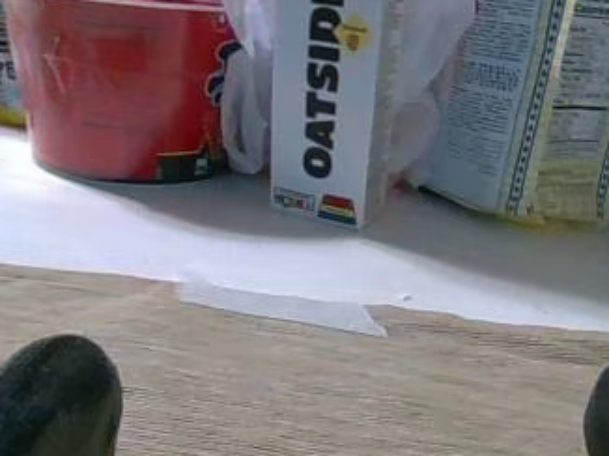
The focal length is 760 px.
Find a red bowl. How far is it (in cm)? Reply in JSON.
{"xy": [122, 62], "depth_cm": 32.5}
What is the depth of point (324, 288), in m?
0.266
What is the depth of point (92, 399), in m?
0.087
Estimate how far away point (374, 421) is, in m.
0.190
